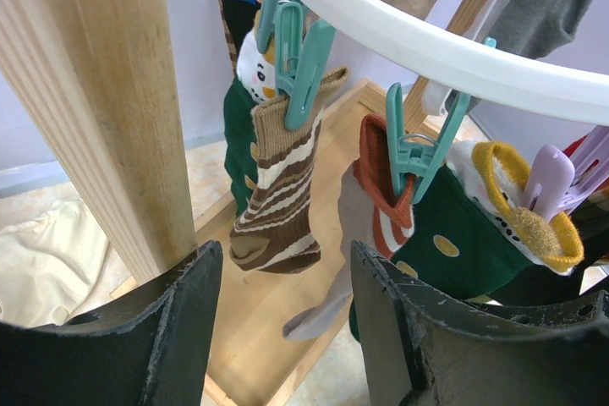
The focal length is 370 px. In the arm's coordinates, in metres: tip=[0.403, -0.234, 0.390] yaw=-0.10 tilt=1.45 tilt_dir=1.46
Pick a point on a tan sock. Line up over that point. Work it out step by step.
Tan sock: pixel (290, 145)
Going straight down, the gripper lands at: (250, 377)
Error right in the picture ≈ 0.004 m
Error up in the picture ≈ 0.069 m
Picture right, in the arm's axes = (cos(yaw), sin(yaw)) = (cos(-0.10), sin(-0.10)) = (0.995, -0.100)
Picture up, in the arm's axes = (-sin(yaw), cos(yaw)) = (0.100, 0.995)
Move = error right × picture right + error up × picture up = 0.004 × (0.995, -0.100) + 0.069 × (0.100, 0.995) = (0.011, 0.068) m
New position = tip + move = (0.403, -0.234) + (0.011, 0.068) = (0.414, -0.166) m
Length of the move = √(0.011² + 0.068²) = 0.069 m
Lined up already (within 0.02 m)? 0.069 ≥ 0.02, so no
